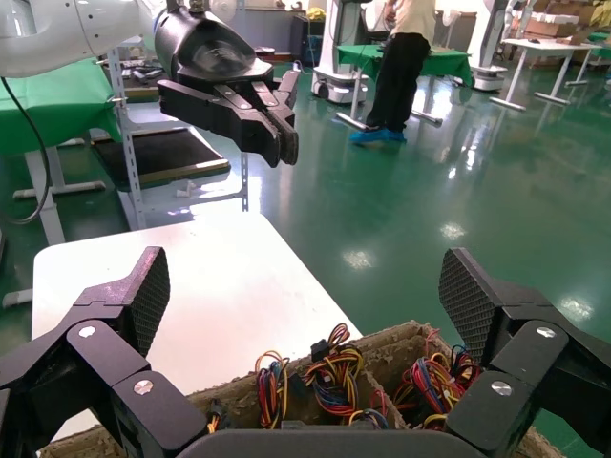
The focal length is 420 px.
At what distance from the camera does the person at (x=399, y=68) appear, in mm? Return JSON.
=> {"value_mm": 3205}
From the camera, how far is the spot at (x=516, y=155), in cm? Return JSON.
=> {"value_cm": 333.6}
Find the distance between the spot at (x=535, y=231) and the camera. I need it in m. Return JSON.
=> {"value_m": 2.457}
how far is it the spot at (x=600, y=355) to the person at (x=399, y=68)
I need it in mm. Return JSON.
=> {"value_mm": 3410}
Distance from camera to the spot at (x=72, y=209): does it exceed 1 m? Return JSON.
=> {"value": true}
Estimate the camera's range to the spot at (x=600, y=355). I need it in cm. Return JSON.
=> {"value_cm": 9.5}
